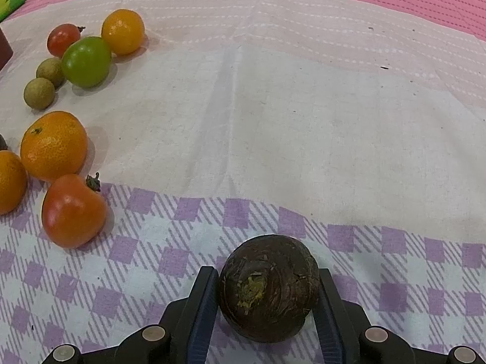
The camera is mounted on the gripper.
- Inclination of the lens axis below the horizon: 60 degrees
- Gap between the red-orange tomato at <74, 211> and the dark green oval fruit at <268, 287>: 2.4 inches
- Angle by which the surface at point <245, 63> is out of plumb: 90 degrees
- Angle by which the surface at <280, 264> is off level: 10 degrees
